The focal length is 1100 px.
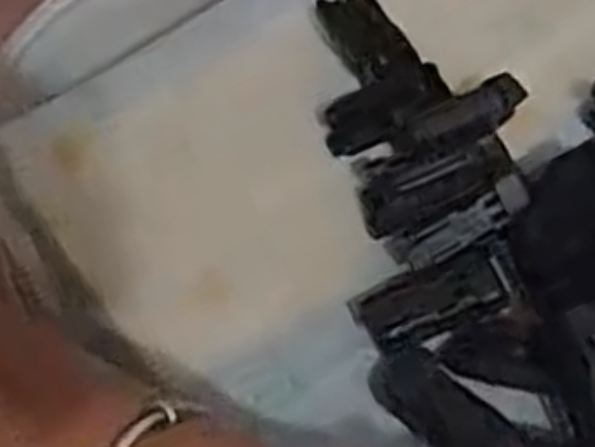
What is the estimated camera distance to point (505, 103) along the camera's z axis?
0.392 m

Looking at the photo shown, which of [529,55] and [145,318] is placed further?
[529,55]

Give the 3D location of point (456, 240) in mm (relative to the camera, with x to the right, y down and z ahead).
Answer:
(53, 6, 368)

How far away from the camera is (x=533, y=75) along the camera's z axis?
1.379ft

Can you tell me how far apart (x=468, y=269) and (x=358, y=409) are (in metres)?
0.060

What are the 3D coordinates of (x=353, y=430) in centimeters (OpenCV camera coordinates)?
(1.8, 6.6, 34.6)

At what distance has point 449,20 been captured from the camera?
1.398ft

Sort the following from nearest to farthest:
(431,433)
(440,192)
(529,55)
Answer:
1. (431,433)
2. (440,192)
3. (529,55)

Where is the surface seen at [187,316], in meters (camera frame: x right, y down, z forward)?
(-0.037, 0.031, 0.366)

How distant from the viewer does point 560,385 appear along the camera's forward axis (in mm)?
343

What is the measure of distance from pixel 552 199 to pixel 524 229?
0.048 ft

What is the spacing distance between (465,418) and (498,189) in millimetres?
79

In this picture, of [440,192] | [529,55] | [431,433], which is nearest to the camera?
[431,433]

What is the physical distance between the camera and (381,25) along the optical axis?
0.425 meters

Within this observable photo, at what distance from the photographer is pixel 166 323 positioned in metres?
0.365

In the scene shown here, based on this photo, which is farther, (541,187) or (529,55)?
(529,55)

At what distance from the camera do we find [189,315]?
0.366 metres

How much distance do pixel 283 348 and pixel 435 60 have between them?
0.129m

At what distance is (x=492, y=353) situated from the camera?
352 millimetres

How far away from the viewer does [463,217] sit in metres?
0.370

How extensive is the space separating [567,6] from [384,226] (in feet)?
0.420

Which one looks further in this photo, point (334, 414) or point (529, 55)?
point (529, 55)

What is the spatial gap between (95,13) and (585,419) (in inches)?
32.27
